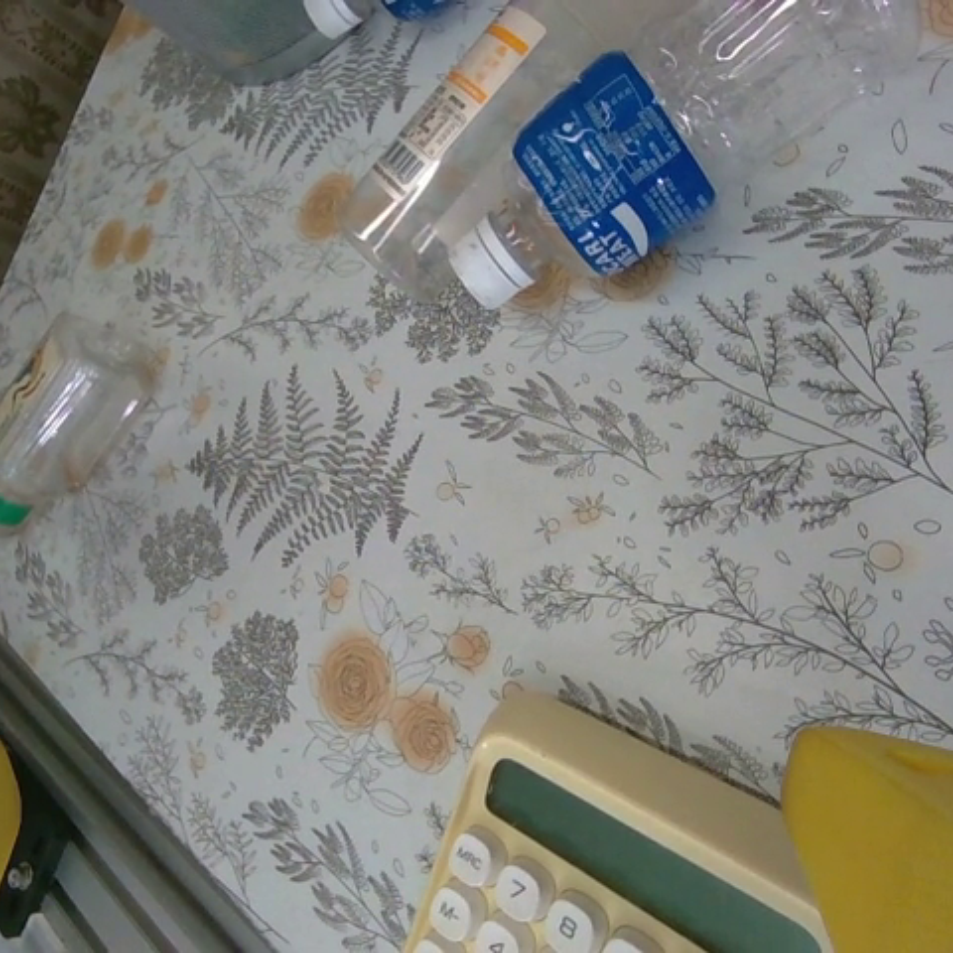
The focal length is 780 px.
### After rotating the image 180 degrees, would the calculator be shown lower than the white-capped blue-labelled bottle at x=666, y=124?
no

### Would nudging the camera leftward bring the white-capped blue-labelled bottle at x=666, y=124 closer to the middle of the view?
no

